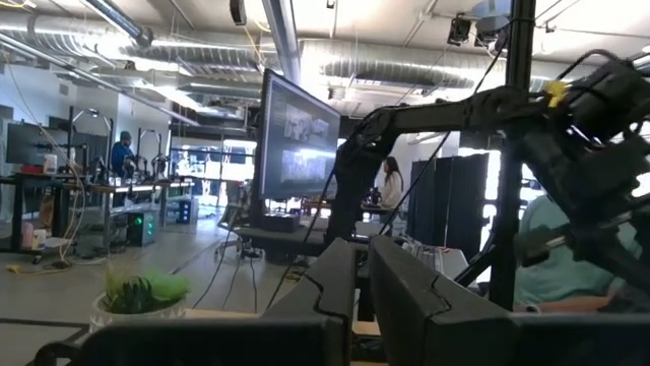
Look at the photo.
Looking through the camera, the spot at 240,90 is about 494.4 centimeters away.
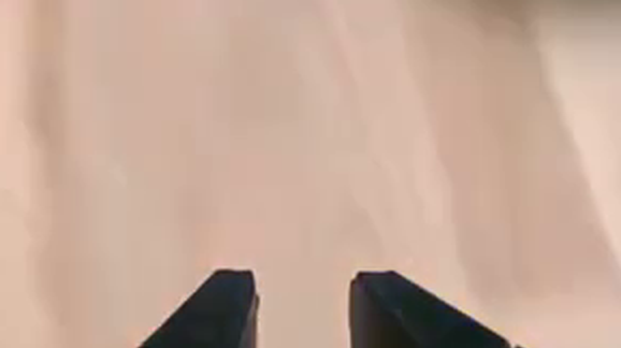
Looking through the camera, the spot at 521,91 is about 25.4 centimeters away.
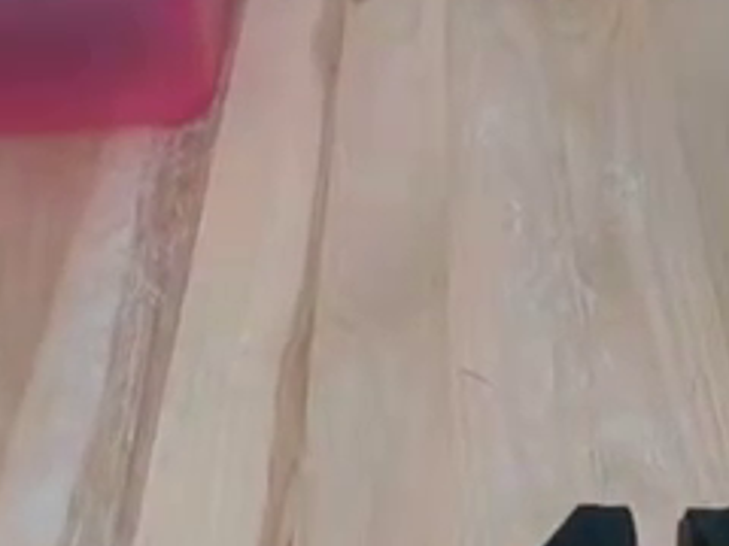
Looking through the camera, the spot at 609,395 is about 30.5 centimeters away.
